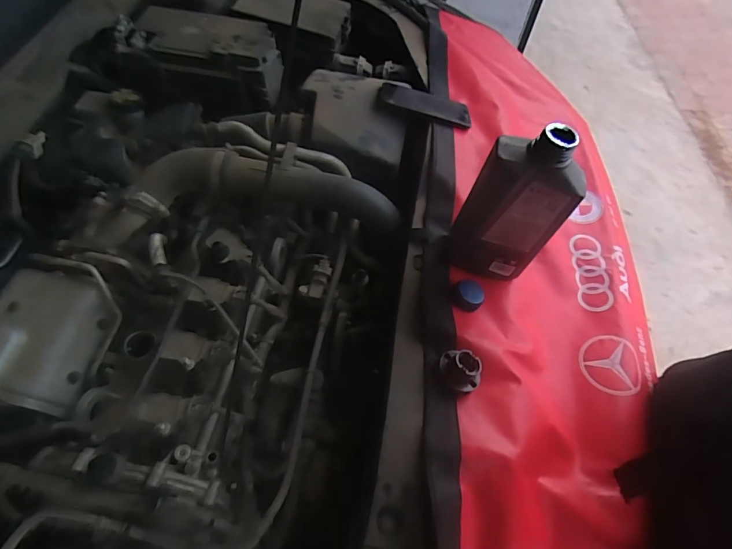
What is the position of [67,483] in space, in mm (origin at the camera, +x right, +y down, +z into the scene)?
(-301, 211, 422)

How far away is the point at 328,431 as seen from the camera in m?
0.576

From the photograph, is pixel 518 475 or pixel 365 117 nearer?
pixel 518 475

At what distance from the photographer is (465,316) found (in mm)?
554

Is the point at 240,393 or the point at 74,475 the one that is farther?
the point at 240,393

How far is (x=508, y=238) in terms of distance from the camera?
20.53 inches

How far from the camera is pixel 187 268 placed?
61.3 centimetres

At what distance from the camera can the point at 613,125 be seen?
543mm

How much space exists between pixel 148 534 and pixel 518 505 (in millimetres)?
389

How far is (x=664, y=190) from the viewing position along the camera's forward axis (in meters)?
0.569

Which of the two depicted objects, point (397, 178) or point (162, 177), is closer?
point (162, 177)

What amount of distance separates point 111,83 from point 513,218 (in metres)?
0.776

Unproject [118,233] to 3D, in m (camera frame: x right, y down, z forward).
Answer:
(-0.342, -0.056, 0.580)

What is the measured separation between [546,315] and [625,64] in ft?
1.081

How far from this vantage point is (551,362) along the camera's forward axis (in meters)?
0.557

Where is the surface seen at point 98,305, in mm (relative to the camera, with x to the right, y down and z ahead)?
(-366, 43, 571)

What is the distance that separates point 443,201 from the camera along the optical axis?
0.656 meters

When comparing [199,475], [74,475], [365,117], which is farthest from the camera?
[365,117]

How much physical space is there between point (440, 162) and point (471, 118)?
0.147 m

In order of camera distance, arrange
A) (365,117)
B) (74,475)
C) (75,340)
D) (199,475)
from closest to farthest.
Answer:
1. (74,475)
2. (199,475)
3. (75,340)
4. (365,117)

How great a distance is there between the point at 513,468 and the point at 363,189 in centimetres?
42.1

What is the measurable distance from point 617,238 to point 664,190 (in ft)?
0.363

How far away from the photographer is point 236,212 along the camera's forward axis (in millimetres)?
660
